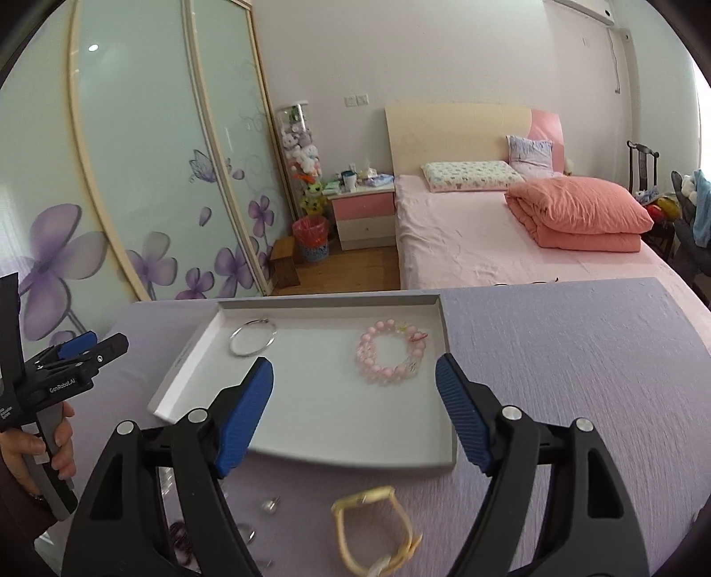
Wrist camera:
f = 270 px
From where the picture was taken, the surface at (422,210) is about 56.0 in away.
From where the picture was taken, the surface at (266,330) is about 14.5 in away.
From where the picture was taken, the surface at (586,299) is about 12.0 in away.
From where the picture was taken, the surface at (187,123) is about 39.0 in away.
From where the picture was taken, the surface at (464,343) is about 11.8 in away.
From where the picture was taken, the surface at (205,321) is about 14.5 in away.
